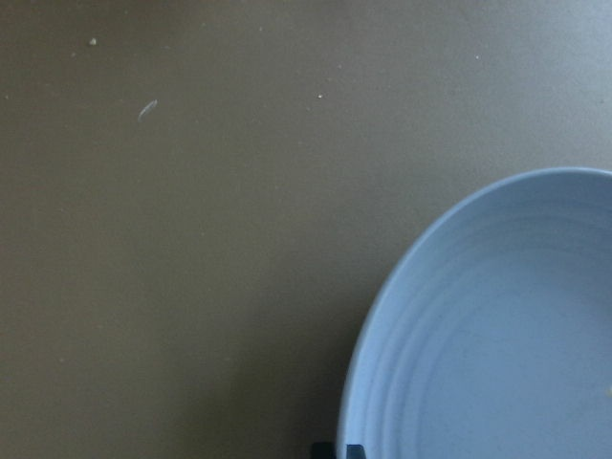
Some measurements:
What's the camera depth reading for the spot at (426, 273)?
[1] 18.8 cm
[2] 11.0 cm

[1] 18.8 cm

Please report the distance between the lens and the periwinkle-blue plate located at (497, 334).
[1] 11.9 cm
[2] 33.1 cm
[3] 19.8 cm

[3] 19.8 cm

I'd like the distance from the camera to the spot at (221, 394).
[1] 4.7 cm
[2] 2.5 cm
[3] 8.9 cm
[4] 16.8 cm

[4] 16.8 cm

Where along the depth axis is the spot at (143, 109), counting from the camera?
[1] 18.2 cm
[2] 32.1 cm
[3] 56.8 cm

[1] 18.2 cm

